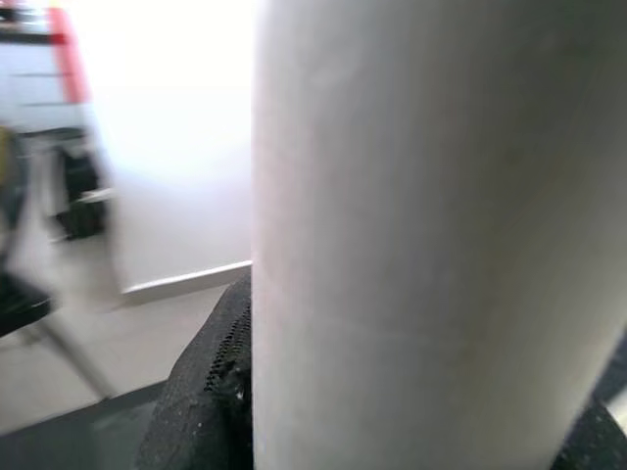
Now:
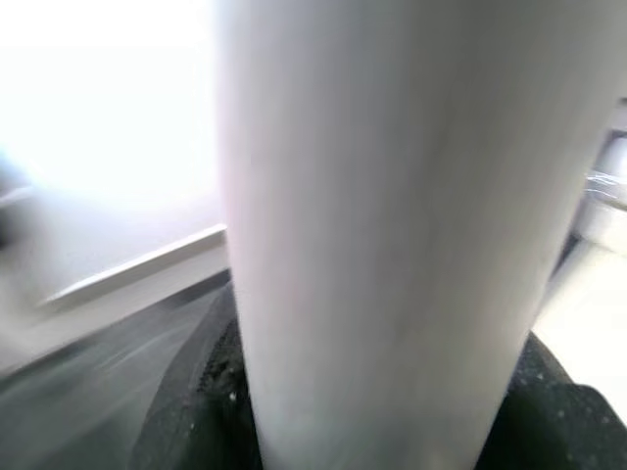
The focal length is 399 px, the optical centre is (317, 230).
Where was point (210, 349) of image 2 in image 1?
on the gripper
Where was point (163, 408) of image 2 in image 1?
on the gripper
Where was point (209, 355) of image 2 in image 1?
on the gripper
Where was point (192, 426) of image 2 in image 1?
on the gripper
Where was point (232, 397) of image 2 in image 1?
on the gripper
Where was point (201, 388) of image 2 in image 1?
on the gripper
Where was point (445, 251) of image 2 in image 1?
out of view
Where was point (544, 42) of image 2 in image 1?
out of view
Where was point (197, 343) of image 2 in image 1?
on the gripper
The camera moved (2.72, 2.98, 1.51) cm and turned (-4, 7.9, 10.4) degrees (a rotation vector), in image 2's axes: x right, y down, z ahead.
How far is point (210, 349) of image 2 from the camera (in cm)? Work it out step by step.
In image 1: it moves with the camera, so can't triangulate
Estimated depth ≈ 6.3 cm
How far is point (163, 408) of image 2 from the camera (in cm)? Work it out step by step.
In image 1: it moves with the camera, so can't triangulate
Estimated depth ≈ 5.8 cm
